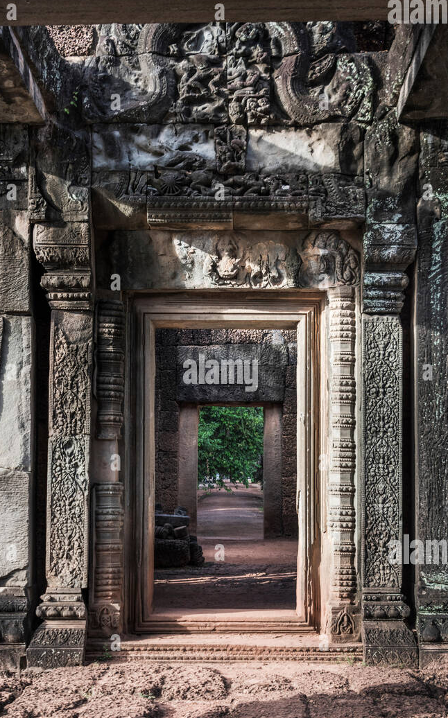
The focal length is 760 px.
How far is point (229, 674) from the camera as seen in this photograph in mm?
4695

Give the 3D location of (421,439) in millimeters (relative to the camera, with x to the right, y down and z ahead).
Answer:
(1333, 545, 5096)

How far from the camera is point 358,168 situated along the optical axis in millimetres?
5242

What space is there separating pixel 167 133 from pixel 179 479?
8.04 metres

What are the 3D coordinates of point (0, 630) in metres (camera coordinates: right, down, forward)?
(-1.47, 1.78, 4.88)

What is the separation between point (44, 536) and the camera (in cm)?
529

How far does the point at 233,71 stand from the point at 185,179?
2.61ft

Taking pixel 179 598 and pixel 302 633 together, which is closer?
pixel 302 633

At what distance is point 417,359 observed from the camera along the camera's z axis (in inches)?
203

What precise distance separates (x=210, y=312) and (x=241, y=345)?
6719 mm

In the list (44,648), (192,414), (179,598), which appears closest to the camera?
(44,648)

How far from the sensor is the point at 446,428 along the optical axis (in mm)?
5094

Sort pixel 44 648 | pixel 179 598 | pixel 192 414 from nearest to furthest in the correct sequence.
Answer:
pixel 44 648 → pixel 179 598 → pixel 192 414

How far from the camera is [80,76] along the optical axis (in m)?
5.17

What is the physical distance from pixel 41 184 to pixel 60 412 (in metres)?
1.53

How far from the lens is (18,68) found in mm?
4284

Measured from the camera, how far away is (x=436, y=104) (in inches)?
190

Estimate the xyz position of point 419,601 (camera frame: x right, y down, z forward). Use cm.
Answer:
(130, 160, 494)

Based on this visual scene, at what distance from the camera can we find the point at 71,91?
5149 mm

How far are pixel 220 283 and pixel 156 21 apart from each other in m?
2.14

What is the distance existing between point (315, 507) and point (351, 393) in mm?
908

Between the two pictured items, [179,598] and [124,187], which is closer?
[124,187]

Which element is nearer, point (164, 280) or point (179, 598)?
point (164, 280)
